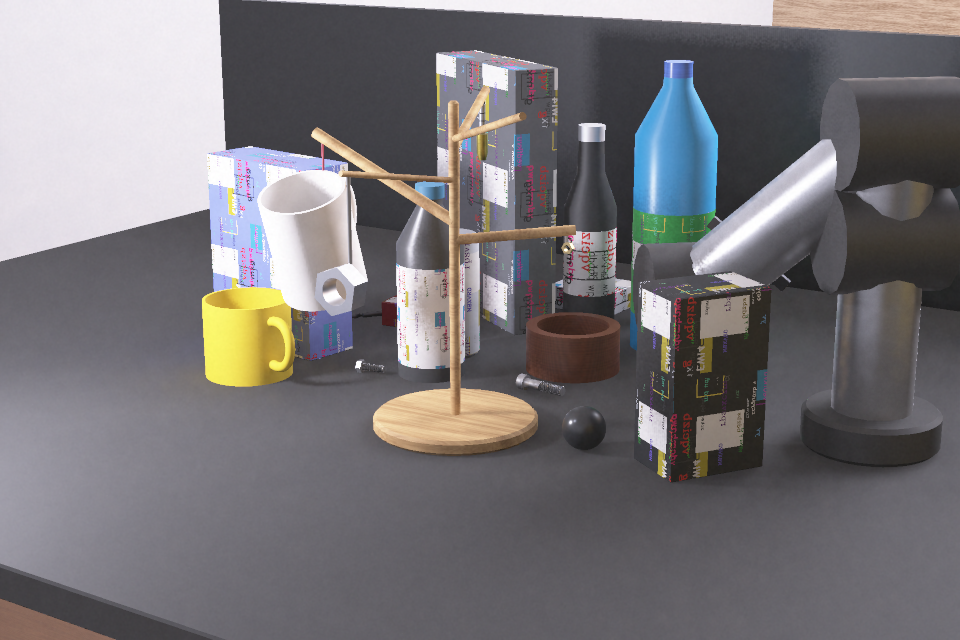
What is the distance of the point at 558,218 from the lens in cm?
215.0

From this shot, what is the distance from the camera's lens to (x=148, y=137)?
3.961 m

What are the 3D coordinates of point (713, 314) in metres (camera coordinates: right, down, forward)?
(0.195, -0.005, 1.295)

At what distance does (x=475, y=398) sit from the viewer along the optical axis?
4.900 feet

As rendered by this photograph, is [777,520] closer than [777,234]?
Yes

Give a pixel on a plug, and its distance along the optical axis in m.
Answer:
[482,138], 1.507 m

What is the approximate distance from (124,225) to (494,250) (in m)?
2.401

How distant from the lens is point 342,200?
1419mm

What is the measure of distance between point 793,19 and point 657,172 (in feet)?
12.308

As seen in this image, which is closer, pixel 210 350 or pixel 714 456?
pixel 714 456

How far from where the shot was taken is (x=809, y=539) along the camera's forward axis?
1207mm

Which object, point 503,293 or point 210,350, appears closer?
point 210,350

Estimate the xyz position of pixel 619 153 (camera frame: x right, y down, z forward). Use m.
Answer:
(0.187, -0.223, 2.074)

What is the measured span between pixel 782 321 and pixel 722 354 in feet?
1.692

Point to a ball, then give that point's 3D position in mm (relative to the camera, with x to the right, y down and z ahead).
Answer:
(584, 427), at (93, 95, 1375)

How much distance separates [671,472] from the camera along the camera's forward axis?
131.8cm

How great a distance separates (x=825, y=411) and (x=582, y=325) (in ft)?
1.113

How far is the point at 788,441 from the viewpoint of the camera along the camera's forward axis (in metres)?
1.418

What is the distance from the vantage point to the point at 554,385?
153.7 centimetres
